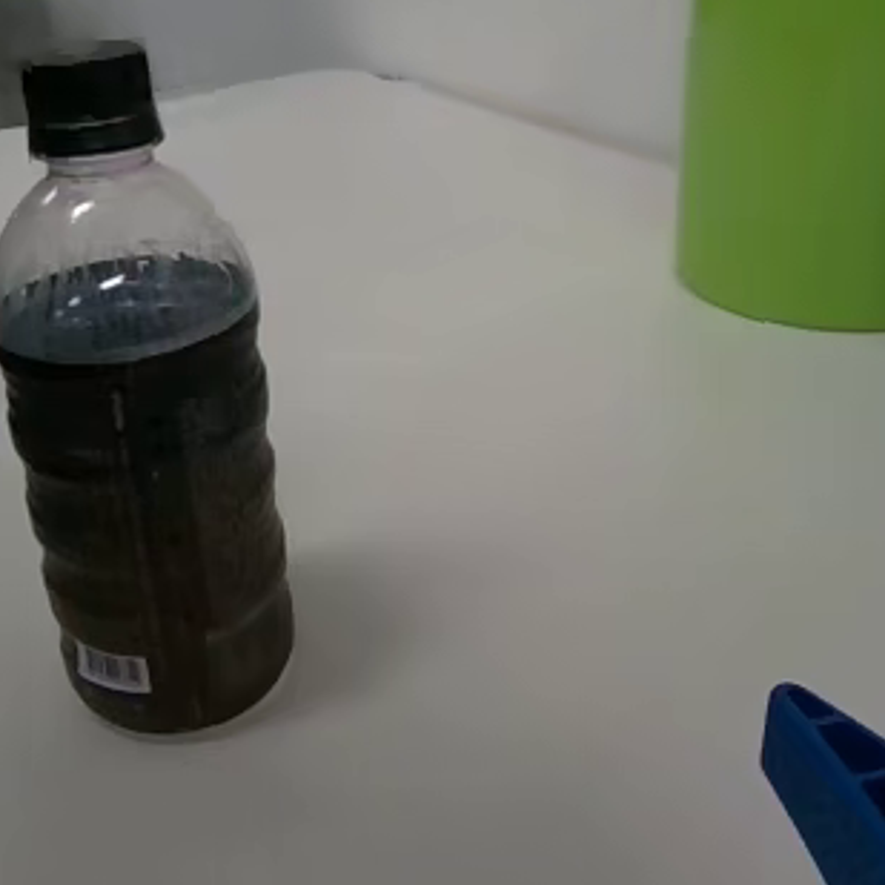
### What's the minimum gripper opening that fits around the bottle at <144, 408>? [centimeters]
6.5

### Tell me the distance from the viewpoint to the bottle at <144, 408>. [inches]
10.6

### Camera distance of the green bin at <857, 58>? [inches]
17.7

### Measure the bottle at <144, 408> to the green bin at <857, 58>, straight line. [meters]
0.343

